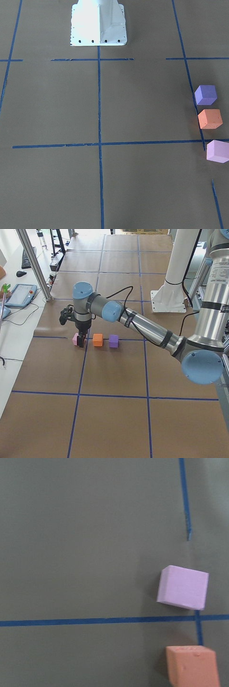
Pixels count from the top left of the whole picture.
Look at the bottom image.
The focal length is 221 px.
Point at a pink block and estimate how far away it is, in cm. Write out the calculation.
Location: (183, 587)
Edge pixels: (159, 583), (206, 592)
Span in pixels = √((206 − 159)² + (592 − 583)²) = 48 px
Actual span ≈ 7.8 cm
Depth = focal length × actual span / span in pixels = 221 × 7.8 / 48 = 35.9 cm
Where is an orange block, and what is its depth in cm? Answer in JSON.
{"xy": [192, 665], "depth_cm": 32.2}
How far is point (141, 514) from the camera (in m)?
0.427
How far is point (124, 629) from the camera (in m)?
0.398
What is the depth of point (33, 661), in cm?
39.3
